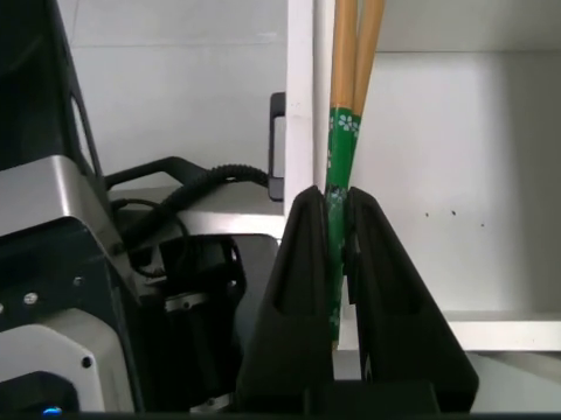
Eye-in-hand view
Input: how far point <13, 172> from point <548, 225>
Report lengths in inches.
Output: About 18.3 inches, straight-line.
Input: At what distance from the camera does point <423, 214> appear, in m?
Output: 0.380 metres from the camera.
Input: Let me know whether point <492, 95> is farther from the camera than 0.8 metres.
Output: no
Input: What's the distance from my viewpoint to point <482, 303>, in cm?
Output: Somewhere near 35.2 centimetres.
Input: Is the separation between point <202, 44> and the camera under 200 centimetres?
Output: yes
